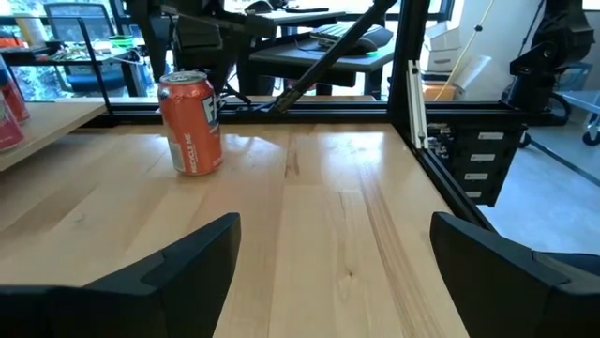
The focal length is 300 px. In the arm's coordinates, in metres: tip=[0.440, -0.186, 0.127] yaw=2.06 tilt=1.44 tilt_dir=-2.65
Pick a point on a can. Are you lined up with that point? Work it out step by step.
Can: at (190, 122)
Spot straight below the gripper: below the picture
Gap right in the picture ≈ -0.142 m
Gap up in the picture ≈ 0.254 m
Picture right, in the arm's axes = (cos(yaw), sin(yaw)) = (cos(2.06), sin(2.06)) = (-0.470, 0.883)
Picture up, in the arm's axes = (-sin(yaw), cos(yaw)) = (-0.883, -0.470)
Move = gap right × picture right + gap up × picture up = -0.142 × (-0.470, 0.883) + 0.254 × (-0.883, -0.470) = (-0.158, -0.245) m
Target = tip + move = (0.440, -0.186) + (-0.158, -0.245) = (0.282, -0.431) m
Length of the move = √((-0.158)² + (-0.245)²) = 0.292 m
Lined up (within 0.02 m)? 0.292 ≥ 0.02, so no
